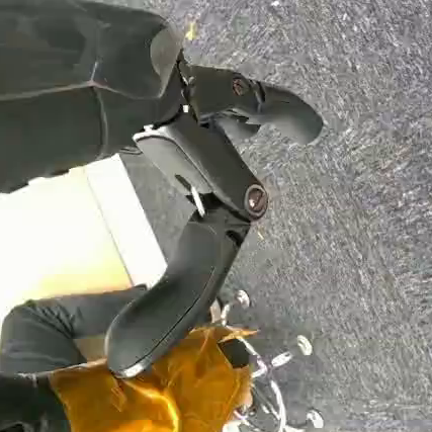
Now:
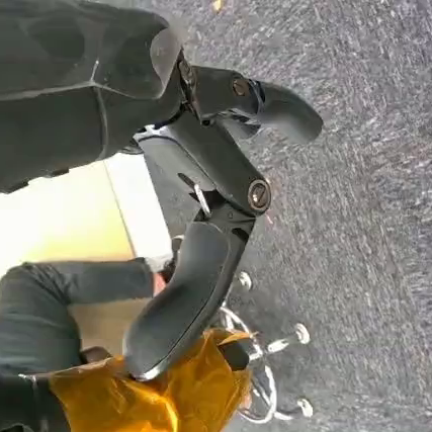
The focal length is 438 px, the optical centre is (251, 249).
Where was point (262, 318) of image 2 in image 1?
[264, 333]
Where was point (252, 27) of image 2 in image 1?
[225, 53]
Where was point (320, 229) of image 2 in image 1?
[310, 240]
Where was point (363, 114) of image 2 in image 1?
[339, 126]
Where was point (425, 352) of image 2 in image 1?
[425, 350]
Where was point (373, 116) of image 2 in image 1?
[349, 127]
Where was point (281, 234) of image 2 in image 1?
[273, 248]
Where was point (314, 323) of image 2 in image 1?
[314, 333]
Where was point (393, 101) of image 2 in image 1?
[365, 110]
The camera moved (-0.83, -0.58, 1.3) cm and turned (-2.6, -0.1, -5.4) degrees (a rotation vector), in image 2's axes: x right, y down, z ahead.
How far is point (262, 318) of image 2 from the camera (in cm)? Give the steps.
In image 1: (264, 333)
Lens distortion: small
Corrected for the turn = (264, 333) rotated by (2.6, 0.1, 5.4) degrees = (258, 313)
Shift in y = 313 − 318 = -5 px, too small to triangulate
Depth by eye ≈ 79.3 cm
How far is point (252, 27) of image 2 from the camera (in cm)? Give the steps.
In image 1: (225, 53)
Lens distortion: small
Corrected for the turn = (225, 53) rotated by (2.6, 0.1, 5.4) degrees = (245, 27)
Shift in x = 245 − 252 = -7 px, too small to triangulate
Depth by eye ≈ 56.5 cm
